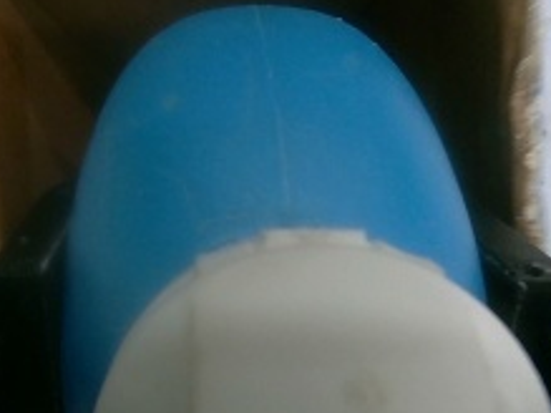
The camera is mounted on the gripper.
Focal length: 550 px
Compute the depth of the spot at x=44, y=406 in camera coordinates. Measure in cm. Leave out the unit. 7.5
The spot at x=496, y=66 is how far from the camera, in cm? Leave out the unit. 9.8
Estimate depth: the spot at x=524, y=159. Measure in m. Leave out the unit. 0.096
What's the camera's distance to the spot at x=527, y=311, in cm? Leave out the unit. 8.0
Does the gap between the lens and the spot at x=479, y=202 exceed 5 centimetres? Yes
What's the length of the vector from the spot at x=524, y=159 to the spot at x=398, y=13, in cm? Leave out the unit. 5.5
